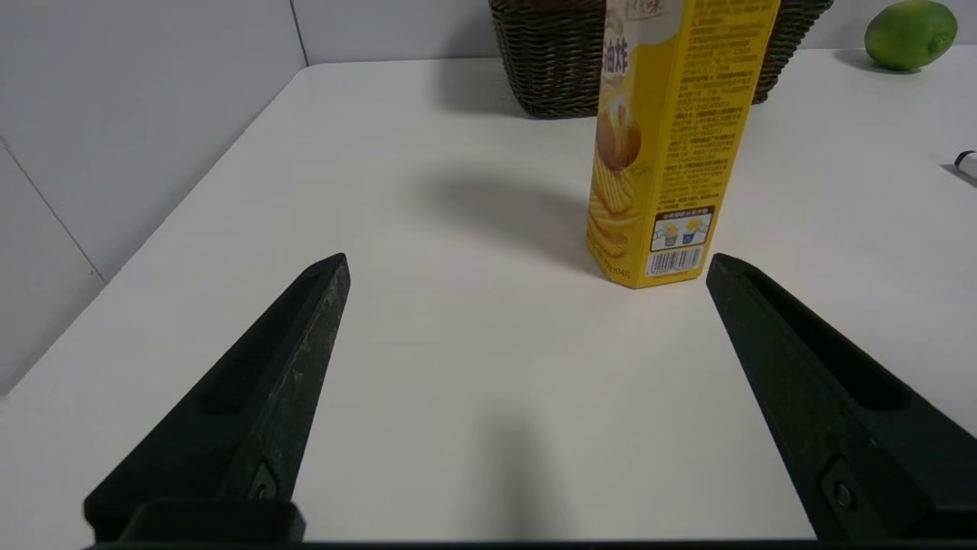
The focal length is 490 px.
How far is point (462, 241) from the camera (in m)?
0.324
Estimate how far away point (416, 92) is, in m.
0.520
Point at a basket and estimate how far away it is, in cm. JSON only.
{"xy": [547, 29], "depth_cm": 38.8}
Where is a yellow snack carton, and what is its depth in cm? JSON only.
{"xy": [683, 44], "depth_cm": 19.4}
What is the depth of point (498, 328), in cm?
26.3
